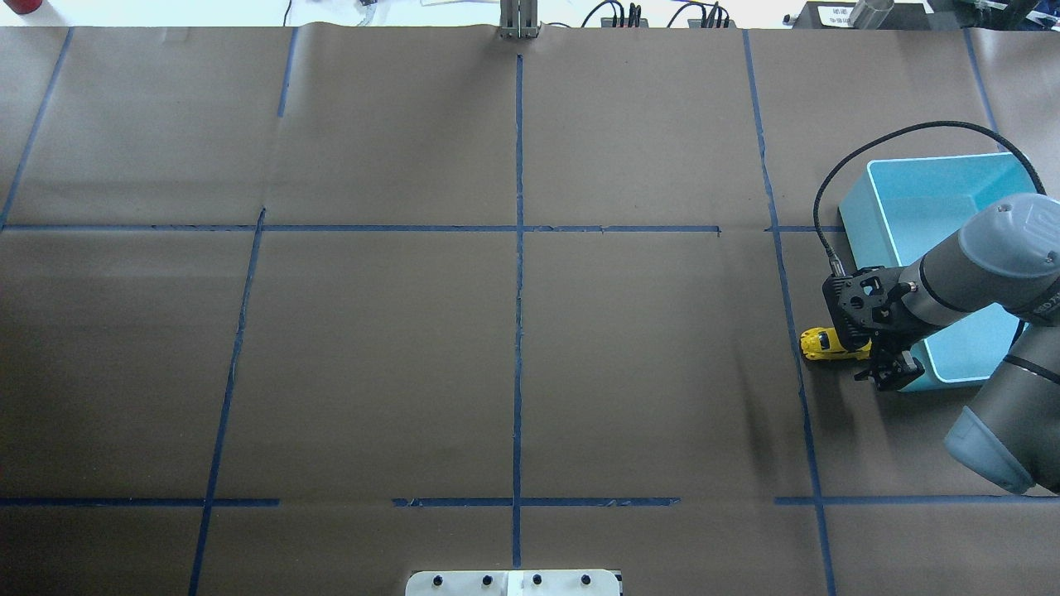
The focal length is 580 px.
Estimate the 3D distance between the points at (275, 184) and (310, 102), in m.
0.160
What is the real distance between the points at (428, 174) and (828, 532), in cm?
76.6
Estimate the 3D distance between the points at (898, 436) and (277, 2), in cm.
136.5
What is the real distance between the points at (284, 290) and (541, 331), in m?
0.385
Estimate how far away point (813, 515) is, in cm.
75.6
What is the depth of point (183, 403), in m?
0.795
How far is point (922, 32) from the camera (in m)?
1.042
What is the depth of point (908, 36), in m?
1.039
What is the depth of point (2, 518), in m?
0.737
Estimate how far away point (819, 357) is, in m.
0.816
